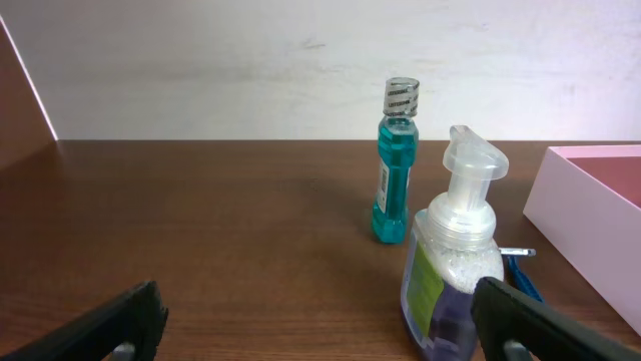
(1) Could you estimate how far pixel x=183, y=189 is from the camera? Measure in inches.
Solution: Roughly 18.5in
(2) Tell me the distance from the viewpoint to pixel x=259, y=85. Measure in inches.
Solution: Roughly 22.8in
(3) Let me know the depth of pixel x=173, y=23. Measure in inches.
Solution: Roughly 20.9in
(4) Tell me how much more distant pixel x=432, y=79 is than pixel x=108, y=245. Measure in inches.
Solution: Roughly 7.8in
